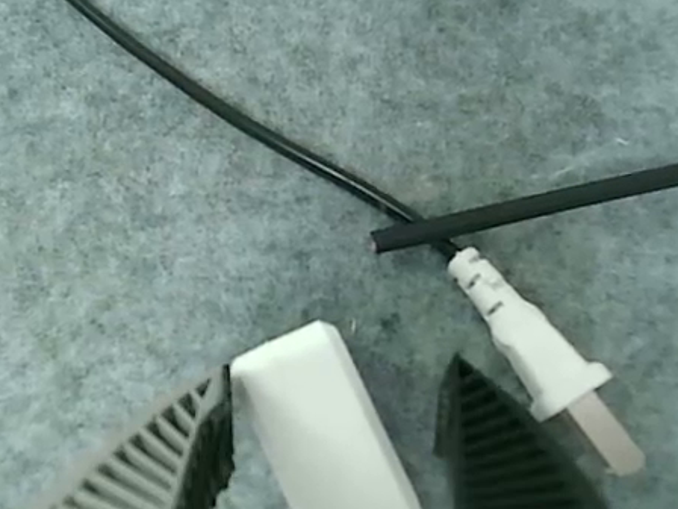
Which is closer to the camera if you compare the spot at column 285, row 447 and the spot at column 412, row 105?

Between the spot at column 412, row 105 and the spot at column 285, row 447, the nearer to the camera turns out to be the spot at column 285, row 447.

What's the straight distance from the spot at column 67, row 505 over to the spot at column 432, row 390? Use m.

As the crow flies, the spot at column 67, row 505 to the spot at column 432, row 390 is 0.09m.

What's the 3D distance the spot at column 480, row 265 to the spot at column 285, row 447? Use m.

The distance of the spot at column 480, row 265 from the spot at column 285, row 447 is about 0.06m.

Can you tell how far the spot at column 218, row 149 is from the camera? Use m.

The estimated depth of the spot at column 218, row 149 from the camera is 0.16m.

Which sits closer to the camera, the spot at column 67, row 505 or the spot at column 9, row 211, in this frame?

Looking at the spot at column 67, row 505 and the spot at column 9, row 211, what sits nearer the lens is the spot at column 67, row 505.

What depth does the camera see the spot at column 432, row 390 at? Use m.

From the lens, the spot at column 432, row 390 is about 0.15m away.

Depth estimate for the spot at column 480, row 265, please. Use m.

The z-distance from the camera to the spot at column 480, row 265 is 0.15m.

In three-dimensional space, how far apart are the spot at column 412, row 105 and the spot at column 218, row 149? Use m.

The direct distance between the spot at column 412, row 105 and the spot at column 218, row 149 works out to 0.05m.

